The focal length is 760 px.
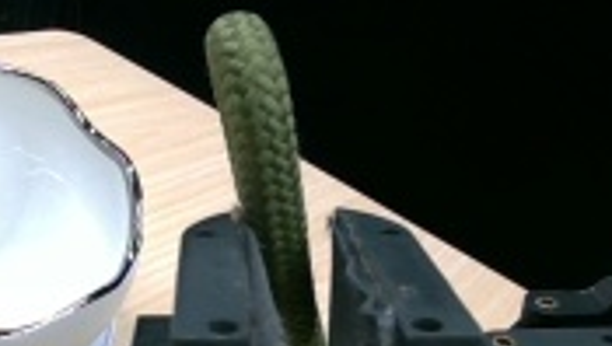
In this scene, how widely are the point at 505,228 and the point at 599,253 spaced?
120 millimetres

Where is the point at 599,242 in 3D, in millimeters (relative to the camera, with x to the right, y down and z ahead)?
(364, 89, 988)

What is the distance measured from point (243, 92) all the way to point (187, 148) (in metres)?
0.422

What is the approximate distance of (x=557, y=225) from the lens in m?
1.009

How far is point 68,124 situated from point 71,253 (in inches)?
2.06

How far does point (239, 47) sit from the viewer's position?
0.109 meters

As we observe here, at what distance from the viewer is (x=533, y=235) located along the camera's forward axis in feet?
3.379

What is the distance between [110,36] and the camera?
136.3 centimetres

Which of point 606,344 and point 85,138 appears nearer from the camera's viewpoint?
point 606,344

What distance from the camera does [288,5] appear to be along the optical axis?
114.5 centimetres

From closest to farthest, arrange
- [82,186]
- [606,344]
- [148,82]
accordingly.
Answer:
[606,344]
[82,186]
[148,82]

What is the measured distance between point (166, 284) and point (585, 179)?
73.2 centimetres

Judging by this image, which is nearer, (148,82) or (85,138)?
(85,138)

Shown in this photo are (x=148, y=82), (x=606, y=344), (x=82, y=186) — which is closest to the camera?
(x=606, y=344)

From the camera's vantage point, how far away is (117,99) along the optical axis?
0.558 m

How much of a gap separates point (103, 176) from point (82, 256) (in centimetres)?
3.3

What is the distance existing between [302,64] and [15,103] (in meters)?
0.877

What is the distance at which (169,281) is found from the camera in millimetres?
383

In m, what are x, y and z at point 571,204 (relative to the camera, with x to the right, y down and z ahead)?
(0.331, 0.041, 0.994)

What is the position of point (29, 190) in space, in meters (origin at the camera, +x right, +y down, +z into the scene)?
(-0.115, 0.007, 0.305)

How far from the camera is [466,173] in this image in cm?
105.7

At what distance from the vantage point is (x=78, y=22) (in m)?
1.397
